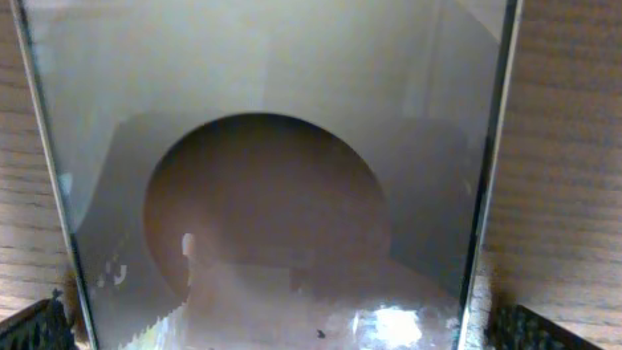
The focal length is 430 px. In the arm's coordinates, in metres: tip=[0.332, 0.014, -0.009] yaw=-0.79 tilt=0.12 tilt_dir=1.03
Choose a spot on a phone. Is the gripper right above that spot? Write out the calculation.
Phone: at (269, 70)
Where the gripper would land: (288, 328)
Offset right in the image ~ -0.004 m
Offset up in the image ~ 0.056 m
Image right, in the arm's axes = (cos(yaw), sin(yaw)) = (cos(-0.79), sin(-0.79)) = (0.704, -0.710)
Image up, in the arm's axes = (-sin(yaw), cos(yaw)) = (0.710, 0.704)
Move = offset right * image right + offset up * image up = -0.004 * (0.704, -0.710) + 0.056 * (0.710, 0.704) = (0.037, 0.042) m
New position = tip + move = (0.332, 0.014) + (0.037, 0.042) = (0.369, 0.056) m
Distance to move = sqrt(0.037**2 + 0.042**2) = 0.056 m
Lined up (within 0.02 m)? 0.056 >= 0.02, so no
